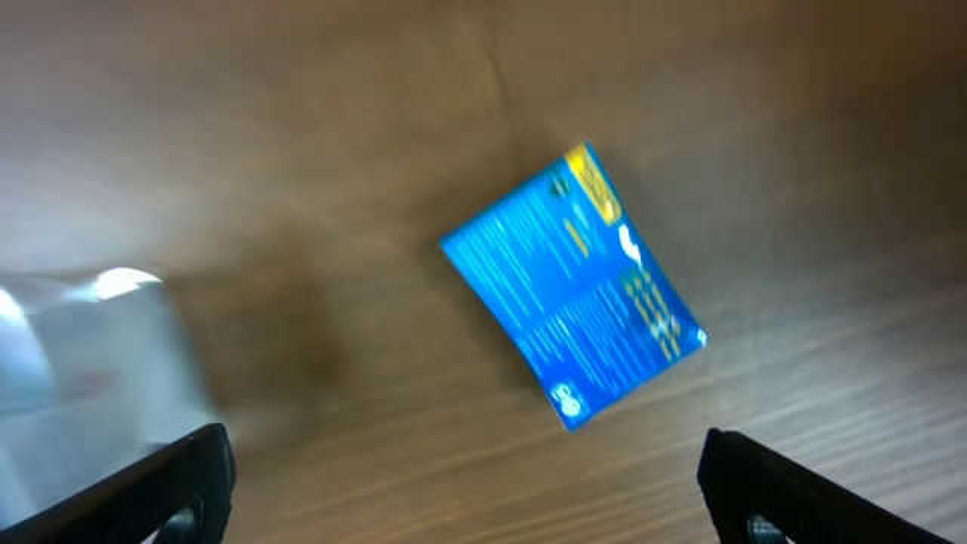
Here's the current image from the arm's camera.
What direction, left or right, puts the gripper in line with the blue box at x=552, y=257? Right, I think.
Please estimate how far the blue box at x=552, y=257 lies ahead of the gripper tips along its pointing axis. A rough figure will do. 14 cm.
